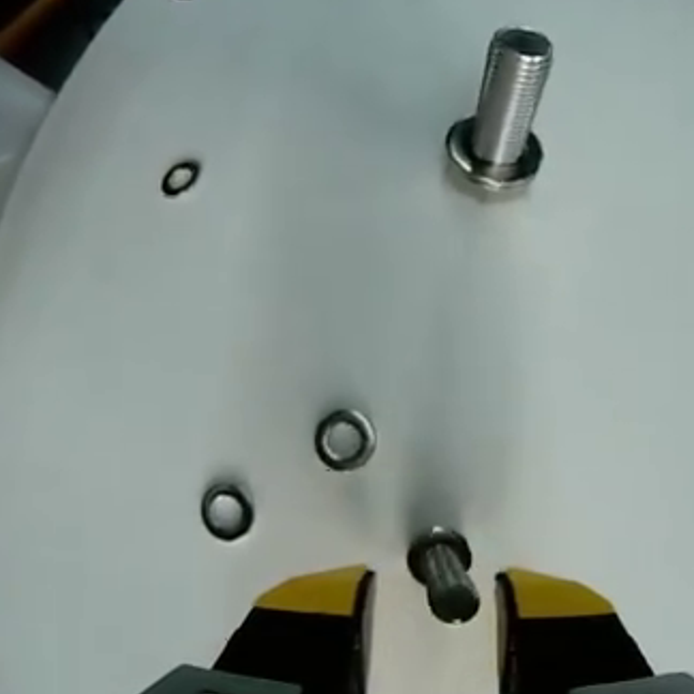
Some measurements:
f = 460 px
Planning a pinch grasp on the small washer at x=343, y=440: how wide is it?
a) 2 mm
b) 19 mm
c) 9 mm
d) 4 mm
b
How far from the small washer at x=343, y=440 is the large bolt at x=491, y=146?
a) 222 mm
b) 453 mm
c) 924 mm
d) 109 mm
d
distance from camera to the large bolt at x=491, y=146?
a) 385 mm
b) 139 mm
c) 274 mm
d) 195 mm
b
